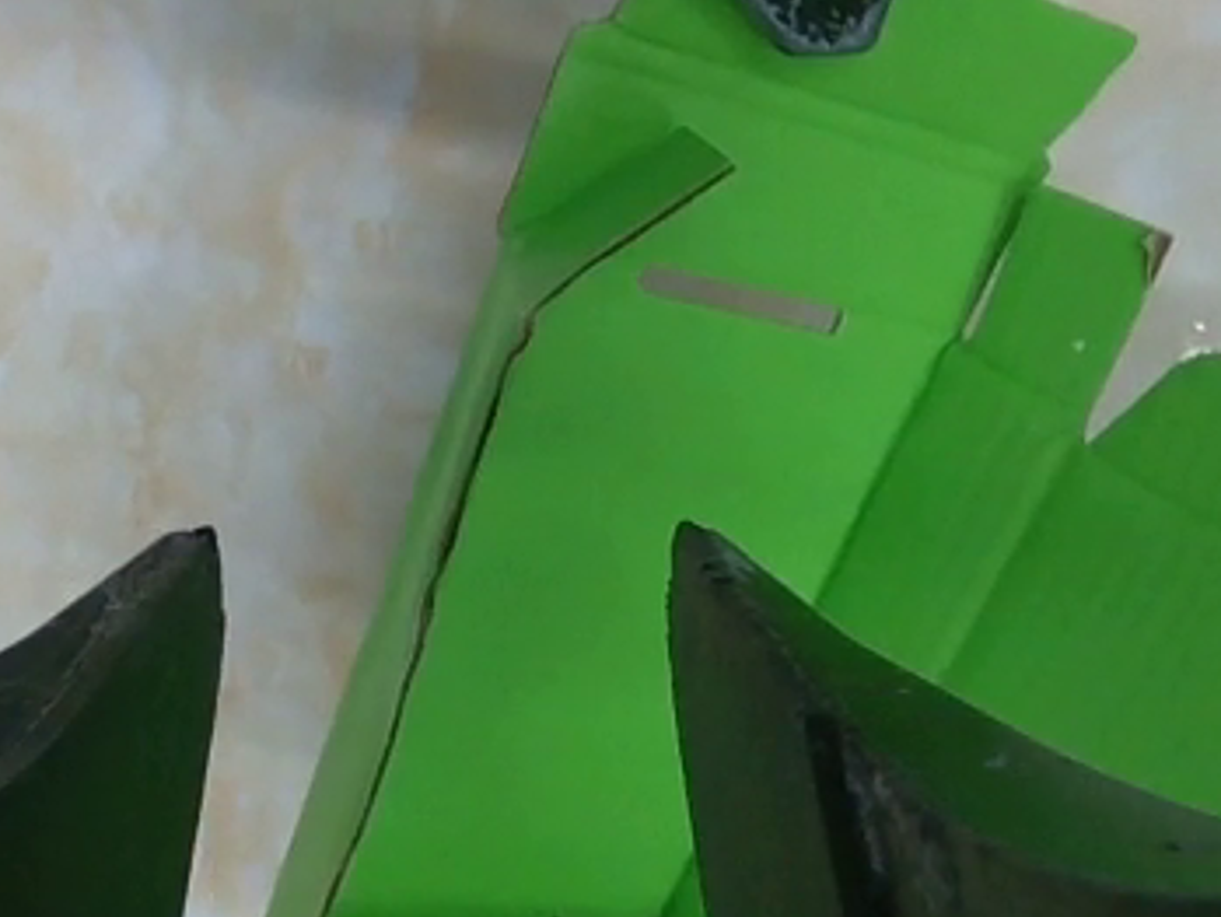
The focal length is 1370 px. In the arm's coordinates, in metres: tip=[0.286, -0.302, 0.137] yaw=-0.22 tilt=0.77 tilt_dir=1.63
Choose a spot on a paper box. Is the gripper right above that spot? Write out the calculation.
Paper box: at (694, 460)
Where the gripper would land: (512, 499)
Offset right in the picture ≈ 0.022 m
Offset up in the picture ≈ 0.003 m
Picture right, in the arm's axes = (cos(yaw), sin(yaw)) = (cos(-0.22), sin(-0.22)) = (0.976, -0.218)
Picture up, in the arm's axes = (-sin(yaw), cos(yaw)) = (0.218, 0.976)
Move = offset right × picture right + offset up × picture up = 0.022 × (0.976, -0.218) + 0.003 × (0.218, 0.976) = (0.022, -0.002) m
New position = tip + move = (0.286, -0.302) + (0.022, -0.002) = (0.308, -0.304) m
Length of the move = √(0.022² + (-0.002)²) = 0.022 m
Lined up (within 0.02 m)? 0.022 ≥ 0.02, so no
